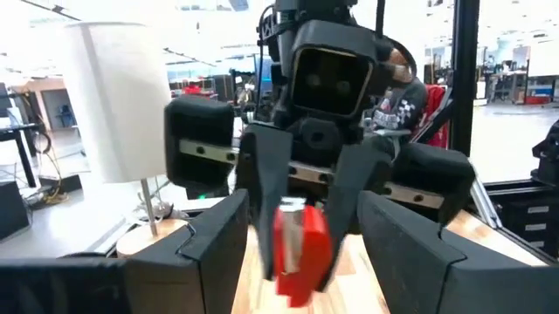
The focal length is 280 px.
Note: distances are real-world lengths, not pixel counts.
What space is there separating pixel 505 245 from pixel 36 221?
412.3 centimetres

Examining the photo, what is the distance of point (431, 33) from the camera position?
3695 millimetres

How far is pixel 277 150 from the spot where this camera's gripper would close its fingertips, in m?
0.058

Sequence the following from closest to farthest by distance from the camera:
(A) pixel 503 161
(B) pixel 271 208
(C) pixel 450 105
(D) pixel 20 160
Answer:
1. (B) pixel 271 208
2. (C) pixel 450 105
3. (A) pixel 503 161
4. (D) pixel 20 160

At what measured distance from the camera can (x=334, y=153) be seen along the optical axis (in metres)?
0.179

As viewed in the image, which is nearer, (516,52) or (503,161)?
(503,161)

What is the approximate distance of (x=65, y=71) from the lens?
421mm

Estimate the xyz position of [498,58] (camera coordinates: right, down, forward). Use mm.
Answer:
(3348, -1568, 4319)

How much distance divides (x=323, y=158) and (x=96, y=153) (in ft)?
1.382

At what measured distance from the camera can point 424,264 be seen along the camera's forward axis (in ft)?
0.217

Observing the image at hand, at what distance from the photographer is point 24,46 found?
385.3 centimetres

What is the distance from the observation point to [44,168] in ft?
12.843

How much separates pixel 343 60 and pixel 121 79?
386 millimetres

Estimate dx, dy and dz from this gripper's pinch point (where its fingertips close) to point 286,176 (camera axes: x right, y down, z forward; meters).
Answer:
(-0.008, -0.010, 0.041)

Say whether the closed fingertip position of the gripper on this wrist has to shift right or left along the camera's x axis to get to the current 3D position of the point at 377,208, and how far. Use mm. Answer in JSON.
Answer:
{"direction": "right", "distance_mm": 20}

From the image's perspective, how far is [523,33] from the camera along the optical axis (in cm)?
417.0

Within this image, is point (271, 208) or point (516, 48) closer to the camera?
point (271, 208)

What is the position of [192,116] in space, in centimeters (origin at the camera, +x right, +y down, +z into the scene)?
(-5.5, -2.7, 17.6)

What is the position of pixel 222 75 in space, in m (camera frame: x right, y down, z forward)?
(-0.937, -1.327, 4.461)

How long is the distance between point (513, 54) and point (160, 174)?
556.5 centimetres

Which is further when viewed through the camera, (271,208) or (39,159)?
(39,159)

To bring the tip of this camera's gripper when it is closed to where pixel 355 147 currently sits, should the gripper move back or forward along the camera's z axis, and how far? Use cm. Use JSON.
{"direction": "forward", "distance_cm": 5.5}

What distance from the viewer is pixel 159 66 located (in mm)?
466

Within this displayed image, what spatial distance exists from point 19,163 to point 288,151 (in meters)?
4.779

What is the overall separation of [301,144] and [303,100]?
2.8 cm

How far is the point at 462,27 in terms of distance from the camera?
1.815 ft

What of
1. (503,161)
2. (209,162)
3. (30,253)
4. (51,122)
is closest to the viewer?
(209,162)
